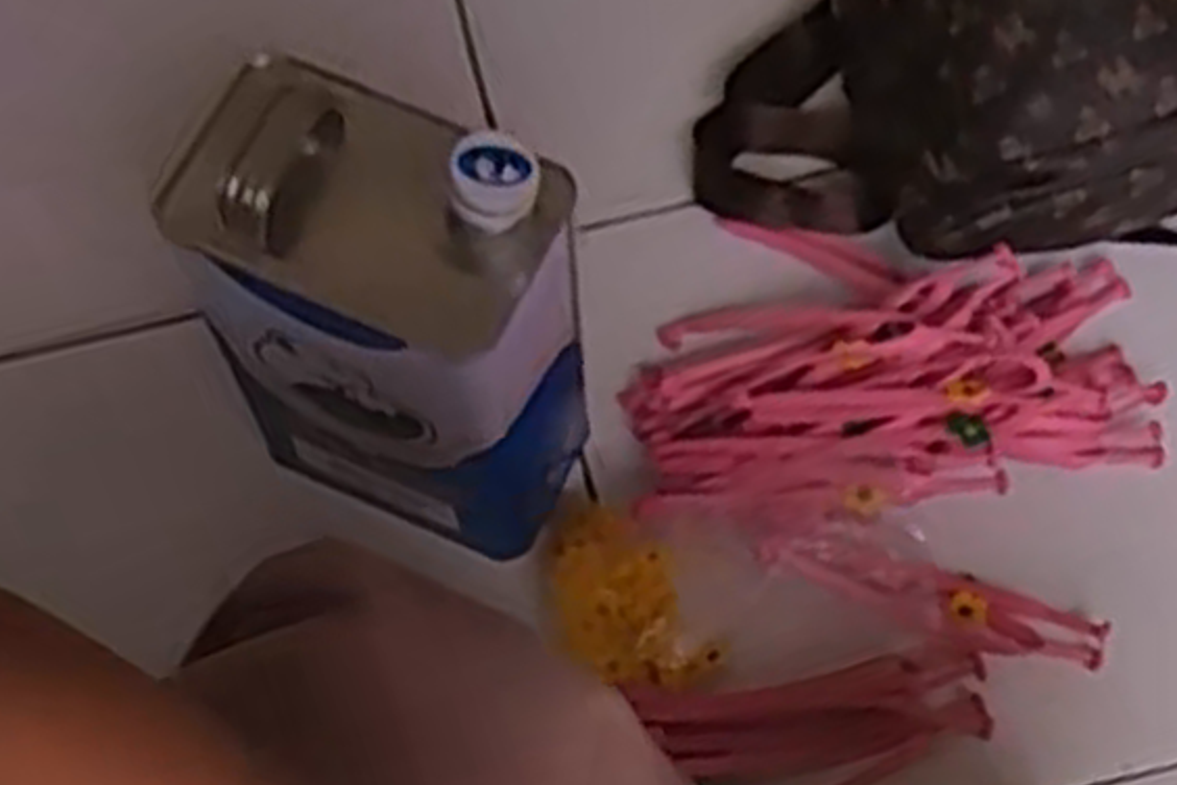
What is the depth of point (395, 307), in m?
0.735
